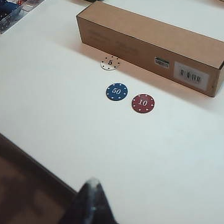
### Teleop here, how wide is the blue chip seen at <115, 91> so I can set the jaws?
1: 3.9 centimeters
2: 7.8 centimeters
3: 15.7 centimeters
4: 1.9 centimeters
1: 3.9 centimeters

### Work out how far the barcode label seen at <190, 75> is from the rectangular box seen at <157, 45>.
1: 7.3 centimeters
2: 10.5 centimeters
1: 7.3 centimeters

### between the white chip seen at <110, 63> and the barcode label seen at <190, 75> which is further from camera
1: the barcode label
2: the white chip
2: the white chip

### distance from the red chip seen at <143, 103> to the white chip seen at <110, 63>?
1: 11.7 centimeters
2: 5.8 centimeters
1: 11.7 centimeters

